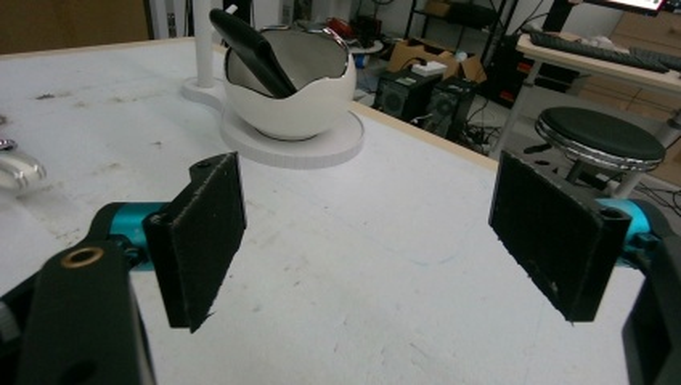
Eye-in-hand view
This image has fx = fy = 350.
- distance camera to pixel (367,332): 216 millimeters
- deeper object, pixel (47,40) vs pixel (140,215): pixel (47,40)
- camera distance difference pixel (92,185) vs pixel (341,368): 93 millimeters
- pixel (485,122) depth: 2389 millimeters
